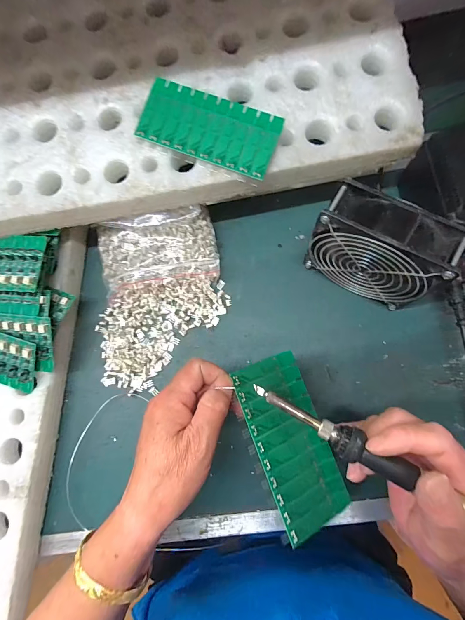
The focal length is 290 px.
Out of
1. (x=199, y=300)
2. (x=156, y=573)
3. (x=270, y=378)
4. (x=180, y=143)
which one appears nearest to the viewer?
(x=270, y=378)

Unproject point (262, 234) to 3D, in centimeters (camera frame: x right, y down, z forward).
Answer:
(3.8, -9.7, 37.6)

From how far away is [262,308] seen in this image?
1.157 feet

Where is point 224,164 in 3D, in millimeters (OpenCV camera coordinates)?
(-8, -143, 288)

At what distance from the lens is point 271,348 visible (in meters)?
0.343

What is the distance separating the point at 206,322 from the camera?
35.5 cm

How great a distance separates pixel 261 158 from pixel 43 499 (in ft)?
1.403

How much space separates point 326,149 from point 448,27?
0.664m

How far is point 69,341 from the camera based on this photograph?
36.3cm

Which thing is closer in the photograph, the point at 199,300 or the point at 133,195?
the point at 133,195

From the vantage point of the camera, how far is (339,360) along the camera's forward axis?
1.094 ft

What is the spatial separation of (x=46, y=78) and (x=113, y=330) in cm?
28.6

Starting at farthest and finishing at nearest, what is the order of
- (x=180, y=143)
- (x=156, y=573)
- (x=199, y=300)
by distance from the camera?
(x=156, y=573)
(x=199, y=300)
(x=180, y=143)

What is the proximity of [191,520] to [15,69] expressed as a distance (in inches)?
20.75

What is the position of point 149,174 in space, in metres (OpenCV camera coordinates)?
(-0.085, -0.138, 0.300)

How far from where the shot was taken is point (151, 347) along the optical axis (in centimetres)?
35.3

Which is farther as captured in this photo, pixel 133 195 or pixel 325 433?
pixel 133 195

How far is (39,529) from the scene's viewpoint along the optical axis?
0.316 meters

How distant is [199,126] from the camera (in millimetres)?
292

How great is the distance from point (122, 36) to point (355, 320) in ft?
1.334

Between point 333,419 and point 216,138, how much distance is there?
316mm

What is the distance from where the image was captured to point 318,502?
23.9 centimetres

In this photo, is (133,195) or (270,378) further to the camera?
(133,195)
